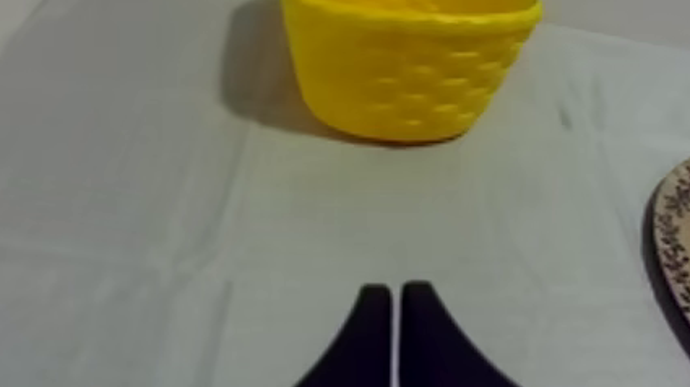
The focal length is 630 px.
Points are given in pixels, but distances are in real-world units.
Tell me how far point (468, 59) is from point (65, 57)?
1.173 feet

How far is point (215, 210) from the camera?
400mm

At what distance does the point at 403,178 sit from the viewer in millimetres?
445

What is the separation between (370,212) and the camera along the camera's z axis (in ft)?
1.360

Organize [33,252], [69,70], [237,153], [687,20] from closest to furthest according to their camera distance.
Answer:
[33,252] → [237,153] → [69,70] → [687,20]

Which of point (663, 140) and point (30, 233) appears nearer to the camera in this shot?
point (30, 233)

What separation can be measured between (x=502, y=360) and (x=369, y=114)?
0.657 ft

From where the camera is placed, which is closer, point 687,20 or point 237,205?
point 237,205

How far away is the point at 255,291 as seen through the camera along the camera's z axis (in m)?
0.354

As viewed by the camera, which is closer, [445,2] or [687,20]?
[445,2]

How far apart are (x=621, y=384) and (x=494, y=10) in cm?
32.3

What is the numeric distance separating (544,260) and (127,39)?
1.368 feet

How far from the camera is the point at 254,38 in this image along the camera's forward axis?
575mm

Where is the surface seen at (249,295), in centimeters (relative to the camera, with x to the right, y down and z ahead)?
(-5.5, 5.8, 35.2)

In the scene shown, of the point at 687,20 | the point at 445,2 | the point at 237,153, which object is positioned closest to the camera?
the point at 237,153

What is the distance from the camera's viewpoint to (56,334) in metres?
0.313

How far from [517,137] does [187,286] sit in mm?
291

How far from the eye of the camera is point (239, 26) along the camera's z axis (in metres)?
0.591

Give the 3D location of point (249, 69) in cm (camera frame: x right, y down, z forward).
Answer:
(-8.3, -10.7, 53.3)

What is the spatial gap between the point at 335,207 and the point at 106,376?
18.6 centimetres

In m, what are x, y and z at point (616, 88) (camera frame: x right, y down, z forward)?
(0.271, -0.104, 0.582)

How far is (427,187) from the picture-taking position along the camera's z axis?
439 millimetres

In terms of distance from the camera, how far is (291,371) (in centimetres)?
31.6
